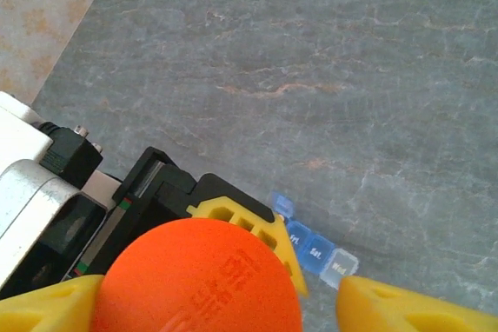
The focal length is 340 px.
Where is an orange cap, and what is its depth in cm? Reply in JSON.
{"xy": [197, 299], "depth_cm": 7.7}
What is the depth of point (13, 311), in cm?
7.0
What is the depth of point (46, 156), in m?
0.118
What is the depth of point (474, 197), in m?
0.350
